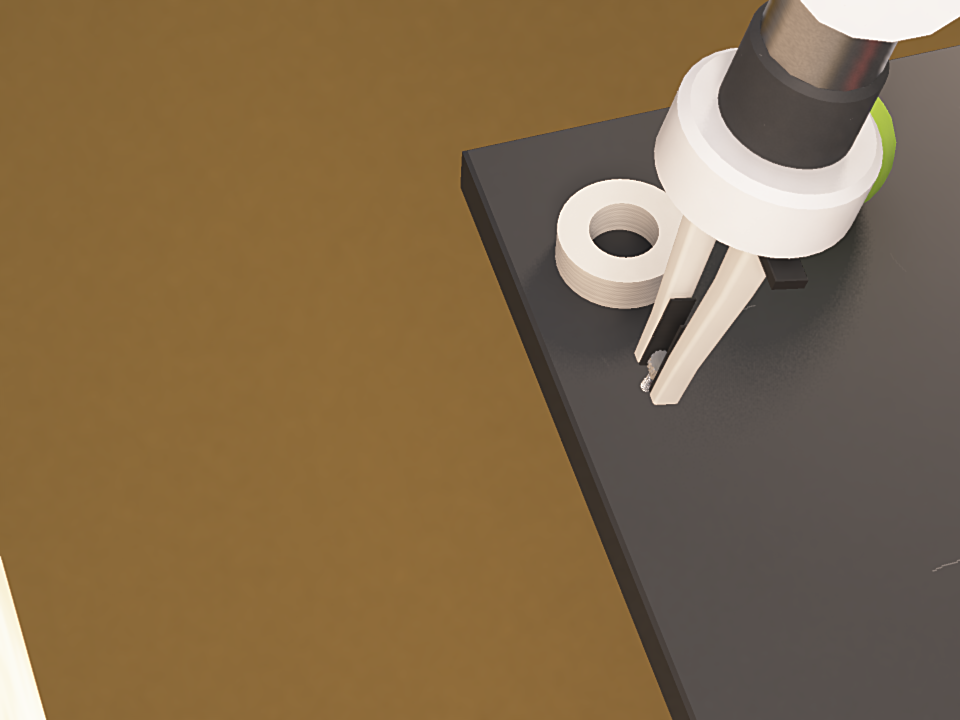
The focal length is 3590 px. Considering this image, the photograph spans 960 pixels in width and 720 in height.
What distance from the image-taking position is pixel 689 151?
136.3cm

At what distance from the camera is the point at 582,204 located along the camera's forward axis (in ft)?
5.363

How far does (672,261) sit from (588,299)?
6.54 inches

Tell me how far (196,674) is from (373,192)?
0.450 meters

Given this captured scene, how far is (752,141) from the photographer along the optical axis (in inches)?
53.37

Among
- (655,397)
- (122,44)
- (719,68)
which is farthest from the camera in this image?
(122,44)

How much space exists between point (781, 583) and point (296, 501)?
1058 millimetres

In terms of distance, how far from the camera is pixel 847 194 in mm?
1365

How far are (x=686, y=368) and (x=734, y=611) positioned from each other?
12.1 centimetres

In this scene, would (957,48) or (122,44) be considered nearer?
(957,48)

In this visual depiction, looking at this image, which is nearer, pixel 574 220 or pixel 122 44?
pixel 574 220

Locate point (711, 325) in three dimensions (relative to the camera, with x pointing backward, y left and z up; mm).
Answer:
(-1438, -93, 14)

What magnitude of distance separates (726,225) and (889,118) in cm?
29.1

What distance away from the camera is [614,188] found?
1.641 metres

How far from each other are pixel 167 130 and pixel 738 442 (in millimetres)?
1257

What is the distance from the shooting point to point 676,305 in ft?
4.824

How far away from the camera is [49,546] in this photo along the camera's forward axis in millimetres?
2530

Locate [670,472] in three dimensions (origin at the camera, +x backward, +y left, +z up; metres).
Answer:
(-1.569, -0.083, -0.049)

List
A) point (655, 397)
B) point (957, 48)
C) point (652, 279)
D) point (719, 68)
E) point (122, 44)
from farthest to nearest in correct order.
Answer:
point (122, 44), point (957, 48), point (652, 279), point (655, 397), point (719, 68)

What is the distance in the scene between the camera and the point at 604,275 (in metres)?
1.610

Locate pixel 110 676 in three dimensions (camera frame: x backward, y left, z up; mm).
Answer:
(-2467, 254, -218)

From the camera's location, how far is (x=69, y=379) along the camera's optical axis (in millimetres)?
2620

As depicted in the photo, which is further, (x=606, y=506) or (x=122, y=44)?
(x=122, y=44)
